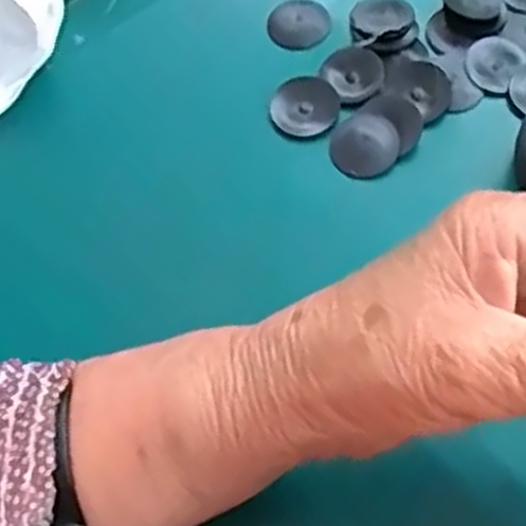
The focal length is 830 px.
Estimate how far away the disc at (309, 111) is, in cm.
34.9
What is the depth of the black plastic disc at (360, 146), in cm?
33.8
